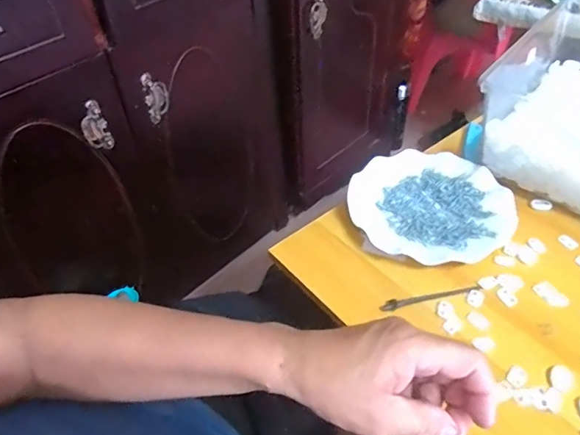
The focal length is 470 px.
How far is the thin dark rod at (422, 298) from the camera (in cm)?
48.0
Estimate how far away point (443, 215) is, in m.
0.557
